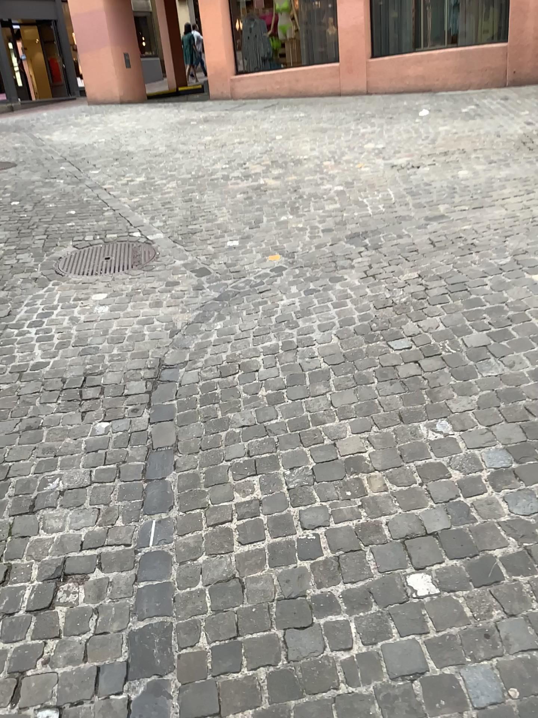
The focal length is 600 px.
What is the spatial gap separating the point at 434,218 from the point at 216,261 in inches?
63.6

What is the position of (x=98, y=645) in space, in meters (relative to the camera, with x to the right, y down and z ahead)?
(-0.47, 0.81, 1.65)

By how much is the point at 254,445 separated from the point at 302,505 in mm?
383

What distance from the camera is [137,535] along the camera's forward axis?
1.99 metres

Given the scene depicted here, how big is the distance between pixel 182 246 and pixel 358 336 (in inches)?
78.7

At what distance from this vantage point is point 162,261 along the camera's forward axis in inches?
165

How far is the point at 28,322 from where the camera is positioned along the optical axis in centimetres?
346

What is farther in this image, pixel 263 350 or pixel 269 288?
pixel 269 288

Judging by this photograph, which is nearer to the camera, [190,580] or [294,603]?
[294,603]

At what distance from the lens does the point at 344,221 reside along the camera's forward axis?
451cm

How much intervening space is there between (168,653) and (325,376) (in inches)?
52.8

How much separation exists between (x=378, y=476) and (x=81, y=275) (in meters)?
2.83

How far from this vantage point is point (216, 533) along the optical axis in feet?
6.40

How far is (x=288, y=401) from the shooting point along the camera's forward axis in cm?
251

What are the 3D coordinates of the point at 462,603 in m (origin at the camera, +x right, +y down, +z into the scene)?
(0.52, 0.67, 1.59)

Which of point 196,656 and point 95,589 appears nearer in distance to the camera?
point 196,656

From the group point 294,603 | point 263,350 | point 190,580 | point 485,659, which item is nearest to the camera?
point 485,659

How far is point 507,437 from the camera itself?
2.09 metres

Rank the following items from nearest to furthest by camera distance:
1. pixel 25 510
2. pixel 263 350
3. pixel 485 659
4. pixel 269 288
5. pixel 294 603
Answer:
pixel 485 659, pixel 294 603, pixel 25 510, pixel 263 350, pixel 269 288

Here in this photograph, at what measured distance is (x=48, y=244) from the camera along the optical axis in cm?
470

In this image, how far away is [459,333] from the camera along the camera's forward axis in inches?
106

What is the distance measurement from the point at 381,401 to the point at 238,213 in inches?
117

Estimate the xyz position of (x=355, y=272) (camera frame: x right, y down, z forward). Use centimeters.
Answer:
(53, -47, 356)
